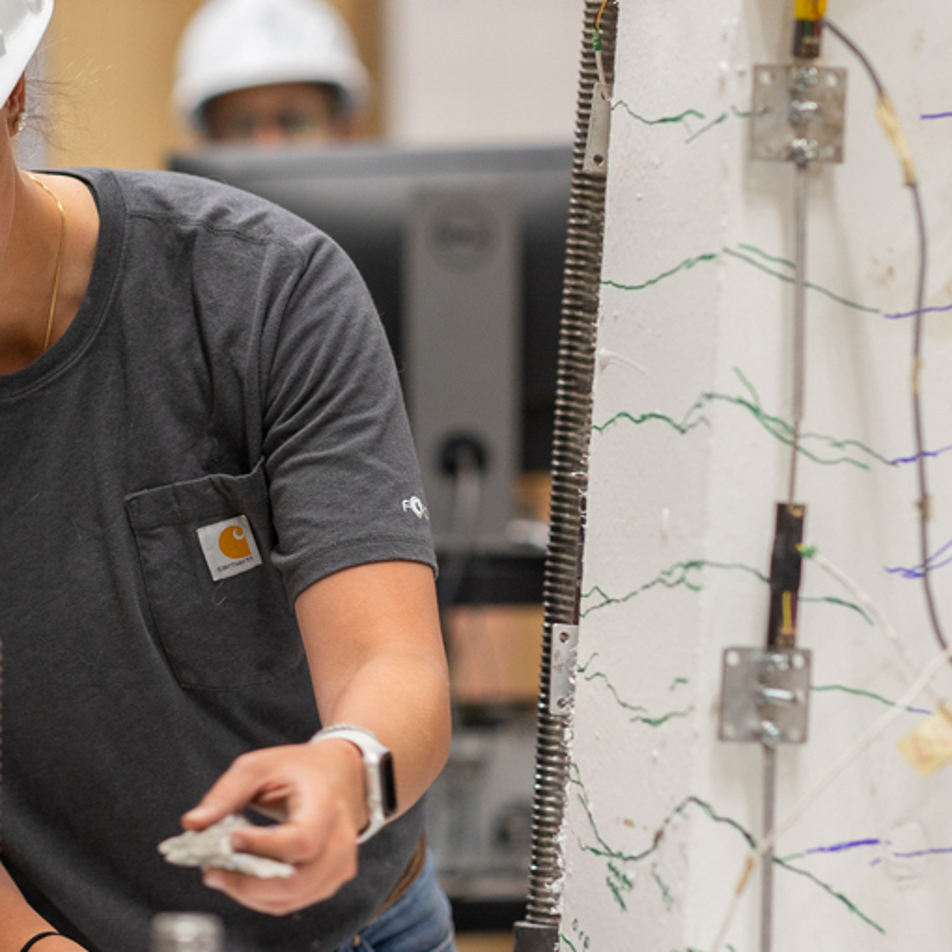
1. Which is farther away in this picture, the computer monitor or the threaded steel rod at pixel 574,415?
That would be the computer monitor.
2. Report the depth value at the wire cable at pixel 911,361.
Roughly 1.75 metres.
